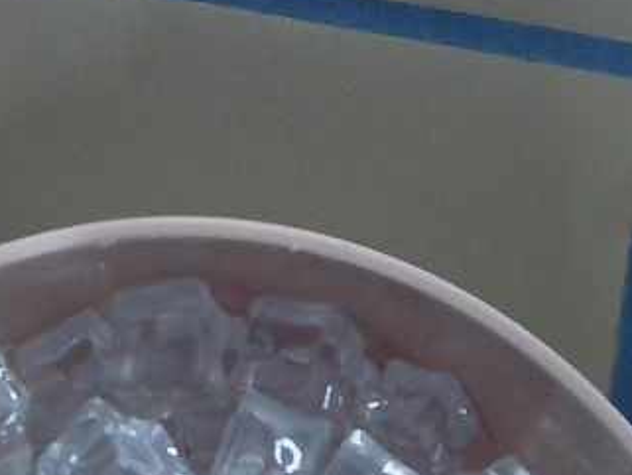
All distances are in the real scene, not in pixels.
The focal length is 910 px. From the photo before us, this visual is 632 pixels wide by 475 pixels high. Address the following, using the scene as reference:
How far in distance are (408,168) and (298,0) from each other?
0.056 metres

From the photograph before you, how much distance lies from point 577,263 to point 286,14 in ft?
0.350

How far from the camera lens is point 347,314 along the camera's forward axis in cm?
20.5

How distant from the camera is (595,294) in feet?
0.864

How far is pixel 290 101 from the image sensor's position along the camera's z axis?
25.3 centimetres

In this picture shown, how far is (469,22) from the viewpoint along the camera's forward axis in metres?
0.258

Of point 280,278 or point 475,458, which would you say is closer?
point 280,278

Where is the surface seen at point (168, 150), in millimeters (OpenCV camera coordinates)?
(-41, -24, 250)

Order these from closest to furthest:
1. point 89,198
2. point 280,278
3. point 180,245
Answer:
point 180,245
point 280,278
point 89,198

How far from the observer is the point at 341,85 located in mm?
254

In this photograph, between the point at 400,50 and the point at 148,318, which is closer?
the point at 148,318

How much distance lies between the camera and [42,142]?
24.6 centimetres

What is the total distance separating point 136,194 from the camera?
0.249m

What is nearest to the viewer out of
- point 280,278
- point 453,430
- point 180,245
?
point 180,245

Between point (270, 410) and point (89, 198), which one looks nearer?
point (270, 410)

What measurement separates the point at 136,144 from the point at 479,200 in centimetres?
9.7

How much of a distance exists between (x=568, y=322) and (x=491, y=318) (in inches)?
4.27

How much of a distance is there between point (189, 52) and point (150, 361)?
0.092 meters

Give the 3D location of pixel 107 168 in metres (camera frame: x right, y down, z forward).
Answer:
(-0.058, -0.019, 0.248)

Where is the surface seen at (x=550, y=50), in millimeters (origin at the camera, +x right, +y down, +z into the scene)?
(66, -53, 260)

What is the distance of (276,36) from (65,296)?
10.0cm

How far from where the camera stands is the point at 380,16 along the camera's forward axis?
0.837 ft

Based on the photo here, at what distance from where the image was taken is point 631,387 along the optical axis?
0.869 feet
